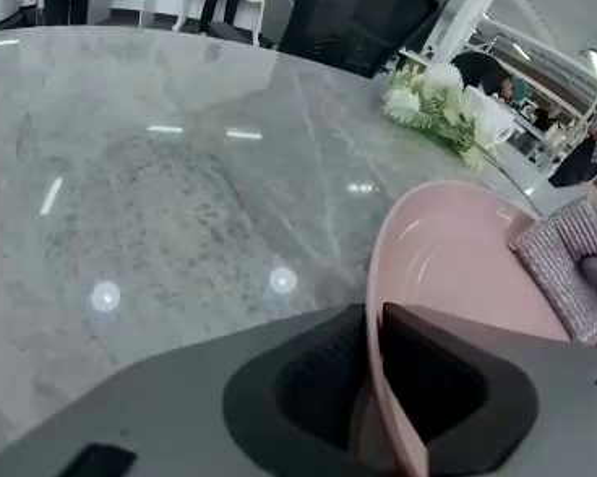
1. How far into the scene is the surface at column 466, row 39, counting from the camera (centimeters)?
Somewhere near 190.6 centimeters.
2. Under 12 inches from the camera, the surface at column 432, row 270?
yes
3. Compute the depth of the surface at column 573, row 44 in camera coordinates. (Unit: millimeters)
Roughly 1393 millimeters from the viewpoint.
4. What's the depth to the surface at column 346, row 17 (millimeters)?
Approximately 477 millimeters.
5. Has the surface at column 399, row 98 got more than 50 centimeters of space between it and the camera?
no
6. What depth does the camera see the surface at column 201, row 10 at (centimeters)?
It's roughly 201.7 centimeters from the lens.
